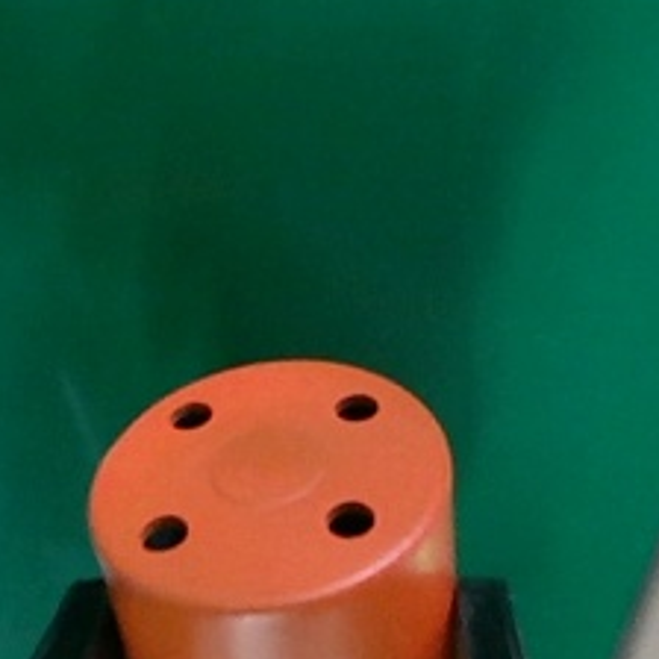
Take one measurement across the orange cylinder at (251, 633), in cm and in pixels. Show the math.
Actual span ≈ 4.0 cm
Edge pixels: (121, 637), (451, 629)
Span in pixels = √((451 − 121)² + (637 − 629)²) = 330 px
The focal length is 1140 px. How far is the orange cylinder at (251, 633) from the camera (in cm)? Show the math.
Distance from the camera = focal length × actual span ÷ span in pixels = 1140 × 4.0 ÷ 330 = 13.8 cm
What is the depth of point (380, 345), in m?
0.200
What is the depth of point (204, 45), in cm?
17.3
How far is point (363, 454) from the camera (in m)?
0.142
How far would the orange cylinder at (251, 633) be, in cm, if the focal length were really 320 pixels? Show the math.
Distance from the camera = focal length × actual span ÷ span in pixels = 320 × 4.0 ÷ 330 = 3.9 cm
